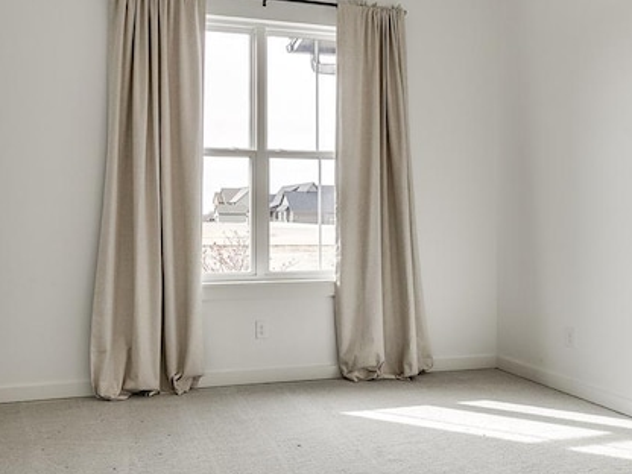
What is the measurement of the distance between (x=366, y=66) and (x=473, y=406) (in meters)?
2.15

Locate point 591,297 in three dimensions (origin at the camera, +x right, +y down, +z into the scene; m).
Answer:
(1.56, 0.33, 3.86)

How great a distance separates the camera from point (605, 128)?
3723mm

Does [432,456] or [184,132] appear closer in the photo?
[432,456]

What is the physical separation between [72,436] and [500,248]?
9.80ft

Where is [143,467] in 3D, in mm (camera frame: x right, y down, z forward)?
(-712, 944, 2764)

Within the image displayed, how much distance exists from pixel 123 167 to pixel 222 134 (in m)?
0.68

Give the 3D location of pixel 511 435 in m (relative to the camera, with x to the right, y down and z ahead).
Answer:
(0.93, 0.94, 3.26)

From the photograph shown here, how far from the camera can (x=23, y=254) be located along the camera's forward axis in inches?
143

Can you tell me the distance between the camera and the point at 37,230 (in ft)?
12.0

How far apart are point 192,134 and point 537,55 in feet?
7.43

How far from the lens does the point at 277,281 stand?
13.7 ft

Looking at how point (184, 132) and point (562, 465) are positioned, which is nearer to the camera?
point (562, 465)

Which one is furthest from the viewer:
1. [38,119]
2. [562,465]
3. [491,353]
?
[491,353]

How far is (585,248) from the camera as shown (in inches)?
154

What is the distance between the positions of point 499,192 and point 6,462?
3397 mm

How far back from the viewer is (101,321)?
3672 millimetres

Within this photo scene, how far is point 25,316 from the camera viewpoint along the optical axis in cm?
366

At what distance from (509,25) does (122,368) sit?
11.0 feet

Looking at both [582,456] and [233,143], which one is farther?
[233,143]

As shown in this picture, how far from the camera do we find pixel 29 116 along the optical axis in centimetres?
362

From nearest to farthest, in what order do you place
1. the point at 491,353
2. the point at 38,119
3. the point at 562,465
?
the point at 562,465
the point at 38,119
the point at 491,353

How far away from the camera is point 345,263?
4.21 metres
